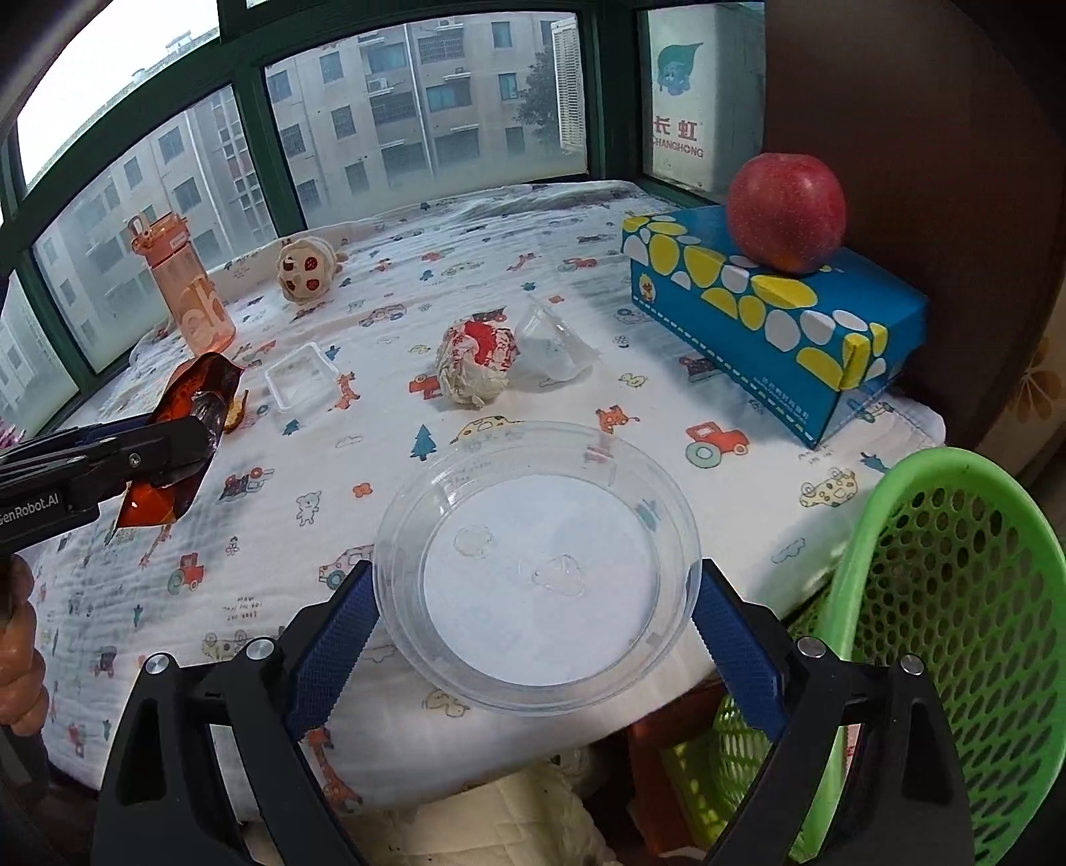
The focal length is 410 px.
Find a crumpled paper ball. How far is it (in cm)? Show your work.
Location: (477, 360)
Edges: (462, 404), (486, 323)
Span in pixels = √((486 − 462)² + (404 − 323)²) = 84 px
Physical span ≈ 5.9 cm
Distance from the camera = focal length × physical span / span in pixels = 410 × 5.9 / 84 = 28.8 cm
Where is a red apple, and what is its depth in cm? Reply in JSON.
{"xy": [785, 214], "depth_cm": 17.3}
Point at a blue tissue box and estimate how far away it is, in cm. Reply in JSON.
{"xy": [772, 312], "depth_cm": 19.9}
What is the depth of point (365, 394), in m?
0.313
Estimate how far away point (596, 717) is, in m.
0.146
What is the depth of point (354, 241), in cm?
58.3
